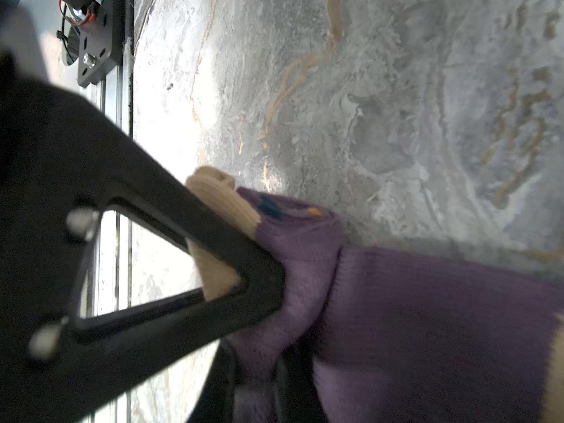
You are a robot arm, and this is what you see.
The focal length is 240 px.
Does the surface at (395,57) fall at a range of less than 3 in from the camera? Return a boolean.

False

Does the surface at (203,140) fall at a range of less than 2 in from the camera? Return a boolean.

False

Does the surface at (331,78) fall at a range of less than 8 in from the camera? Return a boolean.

True

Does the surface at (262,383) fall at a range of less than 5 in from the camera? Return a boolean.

True

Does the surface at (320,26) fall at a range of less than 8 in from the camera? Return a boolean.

True

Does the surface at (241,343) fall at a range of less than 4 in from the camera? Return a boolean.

True

